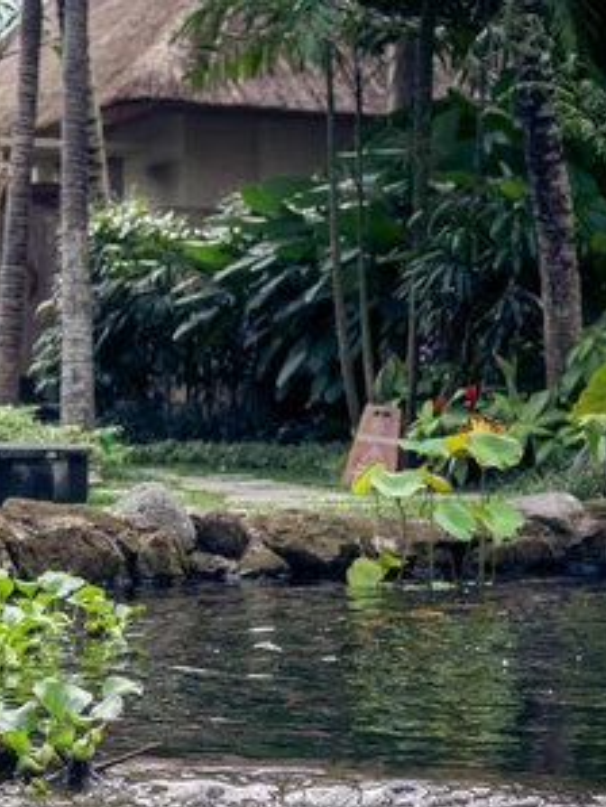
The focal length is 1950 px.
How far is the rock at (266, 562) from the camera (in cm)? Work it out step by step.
Edge pixels: (234, 571), (291, 571)
Actual span ≈ 36.2 cm
Span in pixels = 291 − 234 = 57 px
Depth = focal length × actual span ÷ span in pixels = 1950 × 36.2 ÷ 57 = 1238.4 cm
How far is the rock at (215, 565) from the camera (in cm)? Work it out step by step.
Edge pixels: (187, 560), (236, 571)
Actual span ≈ 32.5 cm
Span in pixels = √((236 − 187)² + (571 − 560)²) = 50 px
Depth = focal length × actual span ÷ span in pixels = 1950 × 32.5 ÷ 50 = 1267.5 cm
